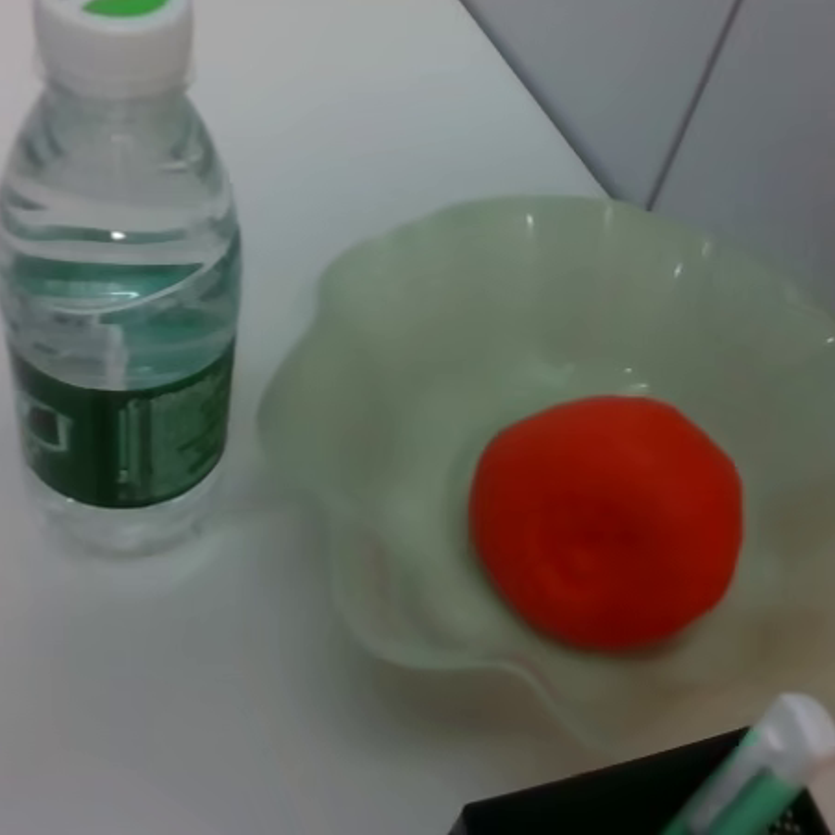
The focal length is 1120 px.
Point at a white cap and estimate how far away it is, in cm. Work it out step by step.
Location: (112, 10)
Endpoints: (36, 23), (191, 23)
Apparent size = 191 - 36 = 155 px
Real size ≈ 3.0 cm
Distance from the camera = focal length × real size / apparent size = 1120 × 3.0 / 155 = 21.7 cm
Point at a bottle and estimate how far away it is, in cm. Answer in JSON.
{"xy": [115, 223], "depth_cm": 25.4}
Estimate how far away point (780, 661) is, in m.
0.344
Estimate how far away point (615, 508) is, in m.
0.326
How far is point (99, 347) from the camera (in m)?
0.271
